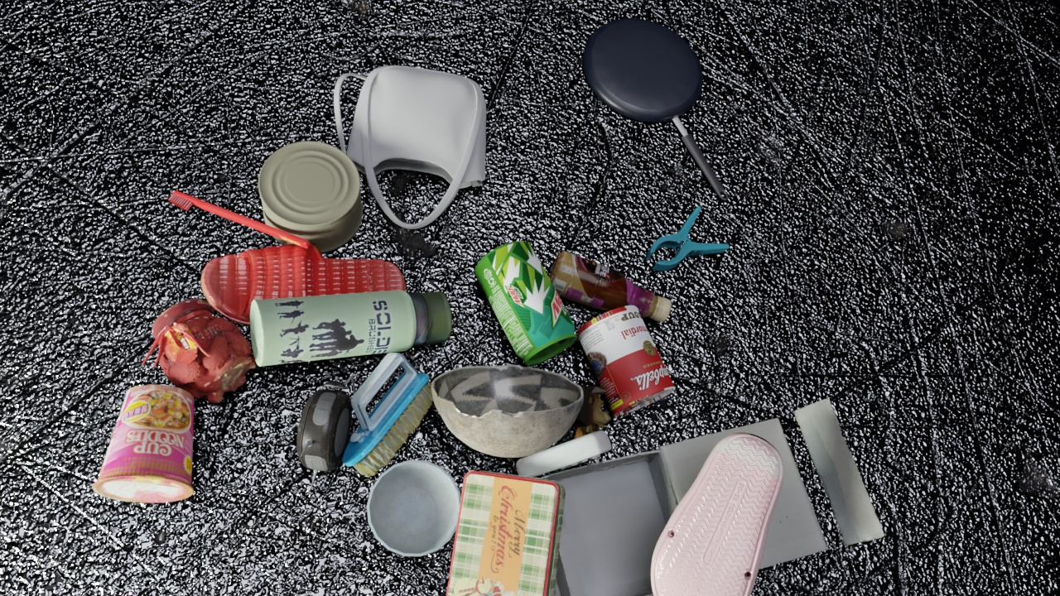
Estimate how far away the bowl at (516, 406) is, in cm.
89.0
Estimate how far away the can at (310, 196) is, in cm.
98.1
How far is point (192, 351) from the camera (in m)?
0.819
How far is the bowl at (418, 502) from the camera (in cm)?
87.2
